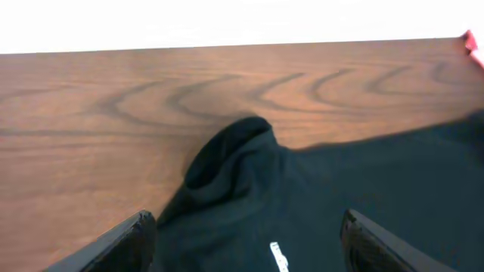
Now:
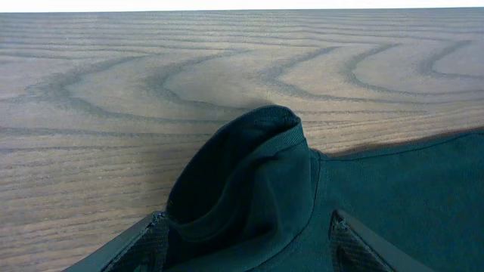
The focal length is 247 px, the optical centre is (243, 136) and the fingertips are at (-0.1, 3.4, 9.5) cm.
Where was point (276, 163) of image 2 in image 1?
[255, 155]
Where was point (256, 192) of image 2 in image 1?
[241, 173]
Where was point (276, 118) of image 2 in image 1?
[256, 125]
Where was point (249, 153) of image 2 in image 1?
[238, 148]
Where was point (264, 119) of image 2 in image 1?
[248, 126]
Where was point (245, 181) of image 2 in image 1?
[234, 166]
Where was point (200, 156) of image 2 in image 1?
[204, 150]
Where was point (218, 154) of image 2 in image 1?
[216, 148]
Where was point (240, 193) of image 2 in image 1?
[231, 173]
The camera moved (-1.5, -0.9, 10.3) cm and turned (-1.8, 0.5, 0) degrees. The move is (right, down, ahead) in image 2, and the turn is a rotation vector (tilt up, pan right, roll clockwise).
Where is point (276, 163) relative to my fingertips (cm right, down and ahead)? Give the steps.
In image 1: (255, 155)
Lens distortion: small
Without the rotation = (255, 155) rotated by (1.8, -0.5, 0) degrees = (253, 147)
Shift in x = 253 - 276 = -23 px
Pixels from centre = 253 - 243 = 10 px
Depth = (focal length × move right - pixels from centre × move ahead) / shift = (247 × (-1.5) - 10 × 10.3) / (-23) = (-370.5 - 103) / (-23) = -473.5 / (-23) = 20.6 cm
Right of the camera = (x - centre x) × depth / focal length = (276 - 243) × 20.6 / 247 = 2.8 cm
Down from the camera = (y - centre y) × depth / focal length = (163 - 136) × 20.6 / 247 = 2.3 cm
Offset = (right, down, depth) - fingertips = (2.8, 2.3, 20.6) - (-0.1, 3.4, 9.5) = (2.9, -1.1, 11.1) cm
Between the fingers? no
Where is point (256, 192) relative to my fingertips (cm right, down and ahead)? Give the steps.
In image 1: (241, 173)
Lens distortion: small
Without the rotation = (241, 173) rotated by (1.8, -0.5, 0) degrees = (239, 165)
Shift in y = 165 - 192 = -27 px
Pixels from centre = 165 - 136 = 29 px
Depth = (focal length × move down - pixels from centre × move ahead) / shift = (247 × (-0.9) - 29 × 10.3) / (-27) = (-222.3 - 298.7) / (-27) = -521 / (-27) = 19.3 cm
Right of the camera = (x - centre x) × depth / focal length = (256 - 243) × 19.3 / 247 = 1.0 cm
Down from the camera = (y - centre y) × depth / focal length = (192 - 136) × 19.3 / 247 = 4.4 cm
Offset = (right, down, depth) - fingertips = (1.0, 4.4, 19.3) - (-0.1, 3.4, 9.5) = (1.1, 1.0, 9.8) cm
Between the fingers? no
